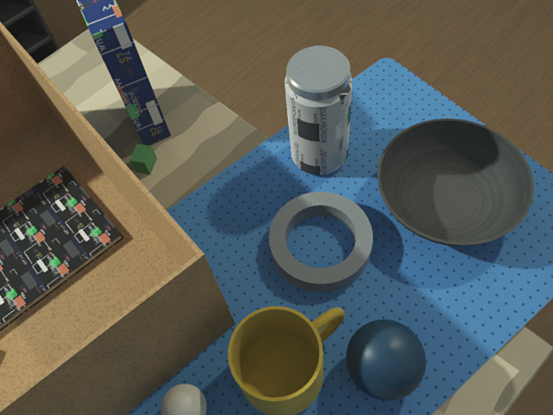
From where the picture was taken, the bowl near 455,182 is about 63.3 centimeters away.
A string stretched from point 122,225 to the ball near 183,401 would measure 23.4 centimeters.
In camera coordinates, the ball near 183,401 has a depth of 49.5 centimeters.
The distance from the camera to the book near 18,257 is 61.8 centimeters.
